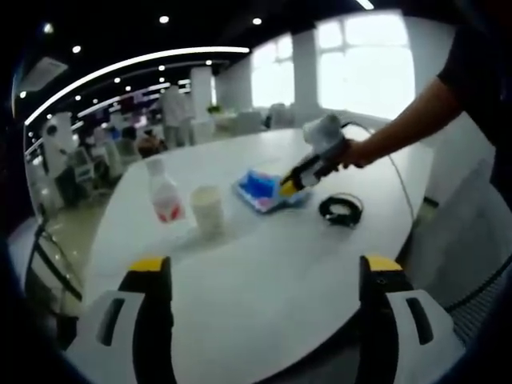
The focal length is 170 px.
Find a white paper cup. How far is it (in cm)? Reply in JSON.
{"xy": [208, 210], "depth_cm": 29.2}
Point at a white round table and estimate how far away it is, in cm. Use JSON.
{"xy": [264, 280], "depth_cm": 23.6}
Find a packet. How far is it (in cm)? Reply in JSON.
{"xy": [262, 187], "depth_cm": 43.2}
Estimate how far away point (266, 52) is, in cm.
325.0
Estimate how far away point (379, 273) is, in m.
0.073
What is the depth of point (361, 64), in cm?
171.7
